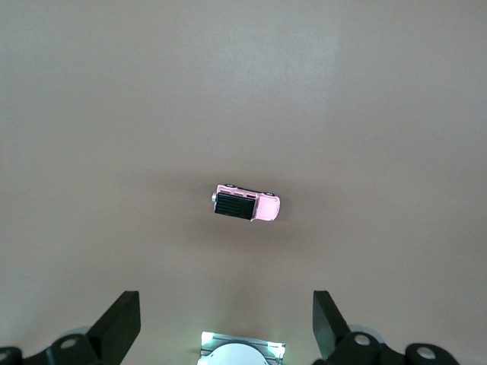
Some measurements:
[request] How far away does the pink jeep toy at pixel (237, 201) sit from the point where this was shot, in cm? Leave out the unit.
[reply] 54.4
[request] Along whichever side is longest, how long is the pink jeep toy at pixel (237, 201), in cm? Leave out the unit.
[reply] 12.9
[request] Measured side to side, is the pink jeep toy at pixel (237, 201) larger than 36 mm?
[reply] yes
